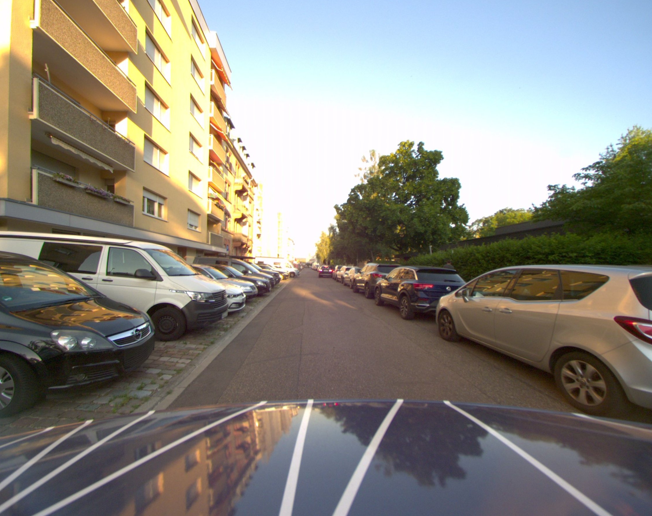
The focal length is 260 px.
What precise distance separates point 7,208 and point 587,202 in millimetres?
19892

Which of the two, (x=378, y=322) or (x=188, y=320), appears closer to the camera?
(x=188, y=320)

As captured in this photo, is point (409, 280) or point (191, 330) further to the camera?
point (409, 280)

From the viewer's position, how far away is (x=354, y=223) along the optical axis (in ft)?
79.7

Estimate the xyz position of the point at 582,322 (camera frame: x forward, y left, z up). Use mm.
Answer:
(2963, -2714, -690)

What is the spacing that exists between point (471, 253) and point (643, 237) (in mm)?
5369

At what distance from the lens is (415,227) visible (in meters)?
19.9

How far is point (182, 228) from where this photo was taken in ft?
57.6

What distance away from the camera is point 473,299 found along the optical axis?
194 inches

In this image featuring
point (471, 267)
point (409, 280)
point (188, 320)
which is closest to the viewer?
point (188, 320)

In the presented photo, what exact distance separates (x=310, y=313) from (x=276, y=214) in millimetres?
49983

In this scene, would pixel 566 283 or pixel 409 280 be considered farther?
pixel 409 280

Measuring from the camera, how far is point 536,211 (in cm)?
1171

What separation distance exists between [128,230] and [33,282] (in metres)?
9.11

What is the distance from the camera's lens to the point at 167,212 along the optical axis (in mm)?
15636

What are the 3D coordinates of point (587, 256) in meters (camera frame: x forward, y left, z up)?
(8.75, -8.09, 0.04)

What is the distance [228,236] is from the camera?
2848 cm

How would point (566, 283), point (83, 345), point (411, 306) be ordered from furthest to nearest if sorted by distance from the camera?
point (411, 306) → point (566, 283) → point (83, 345)

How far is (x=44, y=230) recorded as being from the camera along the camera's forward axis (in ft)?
26.9

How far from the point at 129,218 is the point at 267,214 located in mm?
34396

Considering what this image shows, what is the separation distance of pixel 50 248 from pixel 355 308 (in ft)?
27.7

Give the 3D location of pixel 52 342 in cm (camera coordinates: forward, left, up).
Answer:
(260, 290, -90)

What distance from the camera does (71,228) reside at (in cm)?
842
